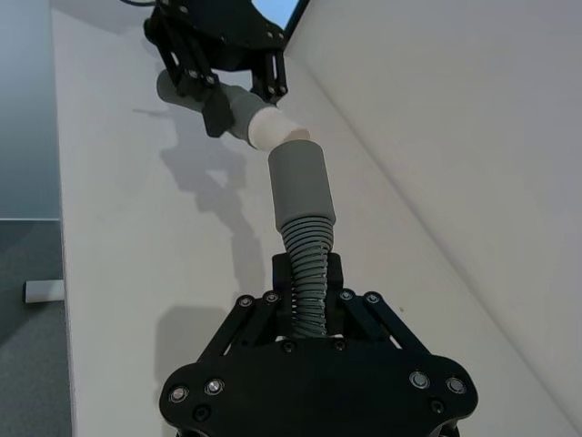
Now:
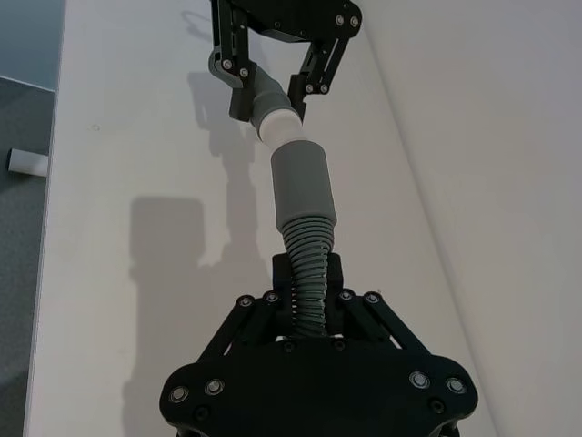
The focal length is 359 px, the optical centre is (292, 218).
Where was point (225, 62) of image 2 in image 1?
moved
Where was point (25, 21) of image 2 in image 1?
[24, 165]
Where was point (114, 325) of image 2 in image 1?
[148, 392]
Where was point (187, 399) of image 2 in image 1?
on the gripper
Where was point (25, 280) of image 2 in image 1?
[56, 410]
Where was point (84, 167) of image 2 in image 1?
[93, 255]
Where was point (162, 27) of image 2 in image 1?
[140, 125]
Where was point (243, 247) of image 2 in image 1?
[255, 292]
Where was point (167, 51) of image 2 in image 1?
[148, 143]
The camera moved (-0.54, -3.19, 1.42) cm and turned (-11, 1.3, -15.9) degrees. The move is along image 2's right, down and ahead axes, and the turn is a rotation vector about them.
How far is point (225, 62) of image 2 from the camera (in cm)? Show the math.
Match in image 1: it moved, so can't triangulate
Depth by eye ≈ 18.5 cm
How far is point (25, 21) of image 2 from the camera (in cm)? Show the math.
Match in image 1: (24, 165)
Lens distortion: small
Without the rotation = (24, 165) rotated by (11, -1.3, 15.9) degrees = (29, 10)
Shift in y = 10 − 21 = -11 px
Pixels from centre = 10 − 218 = -208 px
Depth = (focal length × move down − pixels from centre × move ahead) ÷ shift = (359 × (-3.19) − (-208) × 1.42) ÷ (-11) = (-1145.21 − (-295.36)) ÷ (-11) = -849.85 ÷ (-11) = 77.3 cm
